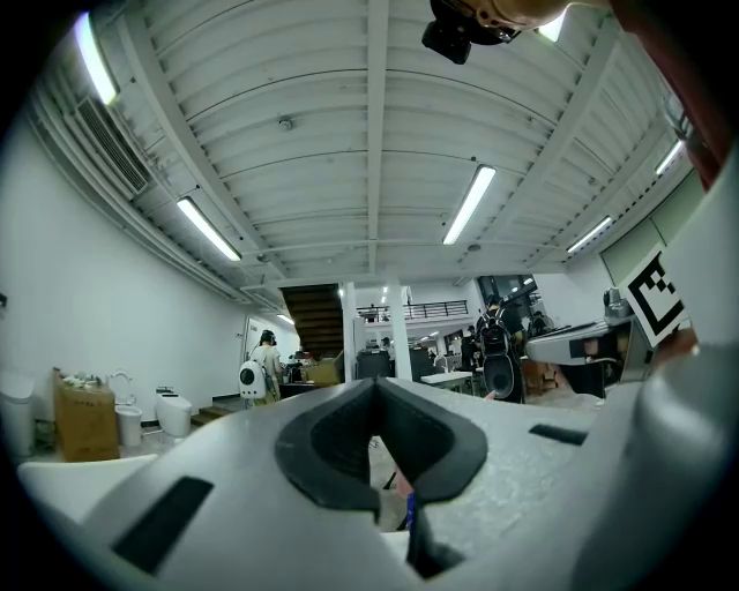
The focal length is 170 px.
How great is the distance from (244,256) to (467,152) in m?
3.578

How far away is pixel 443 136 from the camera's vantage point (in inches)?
49.21

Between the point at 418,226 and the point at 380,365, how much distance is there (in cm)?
233.6

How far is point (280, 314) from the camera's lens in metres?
4.660

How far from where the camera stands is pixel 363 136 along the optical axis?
126.9 centimetres

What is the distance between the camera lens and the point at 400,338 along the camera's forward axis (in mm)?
2814

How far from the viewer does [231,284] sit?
3.199 metres

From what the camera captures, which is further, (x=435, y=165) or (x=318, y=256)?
(x=318, y=256)

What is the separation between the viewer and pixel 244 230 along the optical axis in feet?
6.316

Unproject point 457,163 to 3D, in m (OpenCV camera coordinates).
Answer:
(0.909, -1.363, 1.505)

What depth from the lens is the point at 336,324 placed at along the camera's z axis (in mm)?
4276

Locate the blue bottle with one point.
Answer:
(409, 509)

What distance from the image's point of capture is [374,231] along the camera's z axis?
226.1 cm

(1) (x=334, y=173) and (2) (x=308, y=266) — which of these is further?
(2) (x=308, y=266)

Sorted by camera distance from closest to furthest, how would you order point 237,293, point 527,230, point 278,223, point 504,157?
point 504,157
point 278,223
point 527,230
point 237,293

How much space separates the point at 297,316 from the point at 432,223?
141.58 inches

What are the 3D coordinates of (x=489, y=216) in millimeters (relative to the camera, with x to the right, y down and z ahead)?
(1760, -1129, 2234)

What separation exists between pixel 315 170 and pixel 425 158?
1126 millimetres
